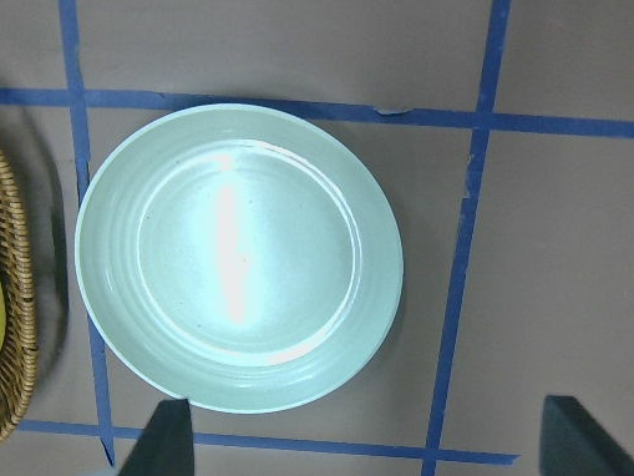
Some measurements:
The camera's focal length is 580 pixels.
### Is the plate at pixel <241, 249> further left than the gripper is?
yes

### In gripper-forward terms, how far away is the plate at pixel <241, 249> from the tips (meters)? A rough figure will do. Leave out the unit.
0.21

